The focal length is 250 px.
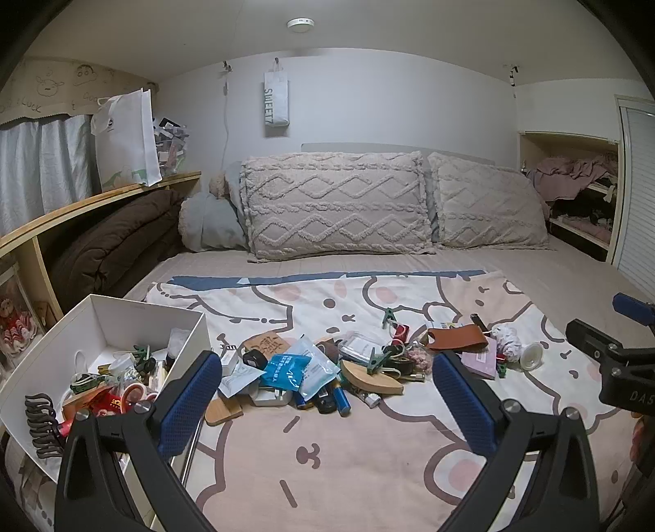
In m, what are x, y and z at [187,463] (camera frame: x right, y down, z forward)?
(-0.168, 0.223, 0.212)

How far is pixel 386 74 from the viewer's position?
3.182 ft

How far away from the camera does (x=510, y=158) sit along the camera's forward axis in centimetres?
115.4

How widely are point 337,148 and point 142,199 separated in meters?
0.945

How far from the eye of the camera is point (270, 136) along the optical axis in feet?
3.671

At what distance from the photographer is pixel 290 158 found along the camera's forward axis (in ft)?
2.693

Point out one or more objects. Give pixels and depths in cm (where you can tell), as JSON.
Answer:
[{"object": "white bag", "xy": [274, 102], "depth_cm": 95.1}, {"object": "blue foil packet", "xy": [285, 370], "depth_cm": 34.4}, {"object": "beige paper strip", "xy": [53, 88]}]

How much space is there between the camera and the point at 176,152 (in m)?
0.823

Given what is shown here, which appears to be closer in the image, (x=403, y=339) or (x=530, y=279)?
(x=403, y=339)

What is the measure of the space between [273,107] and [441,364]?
49.20 inches

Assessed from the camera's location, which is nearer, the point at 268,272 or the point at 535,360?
the point at 535,360

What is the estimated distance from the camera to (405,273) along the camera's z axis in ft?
1.973

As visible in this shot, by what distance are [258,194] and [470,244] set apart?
82.6cm

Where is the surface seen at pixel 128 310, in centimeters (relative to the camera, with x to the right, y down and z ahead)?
(-33.2, 5.0, 32.8)

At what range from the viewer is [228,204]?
35.07 inches

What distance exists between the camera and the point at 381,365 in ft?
1.140

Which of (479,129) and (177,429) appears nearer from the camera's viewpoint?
(177,429)

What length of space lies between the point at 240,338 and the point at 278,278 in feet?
0.740
